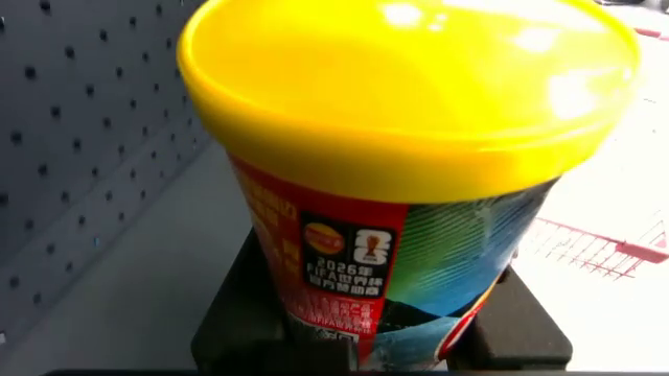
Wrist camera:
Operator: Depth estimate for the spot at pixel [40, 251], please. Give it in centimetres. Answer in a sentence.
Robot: It's about 21.1 cm away.
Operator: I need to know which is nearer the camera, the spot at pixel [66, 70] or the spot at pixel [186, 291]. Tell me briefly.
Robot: Looks like the spot at pixel [66, 70].
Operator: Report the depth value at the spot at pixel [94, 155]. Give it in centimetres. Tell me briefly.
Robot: Close to 22.9 cm.
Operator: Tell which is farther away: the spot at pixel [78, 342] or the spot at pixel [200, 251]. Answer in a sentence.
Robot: The spot at pixel [200, 251] is the more distant one.
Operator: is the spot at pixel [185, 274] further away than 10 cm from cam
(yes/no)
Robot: Yes
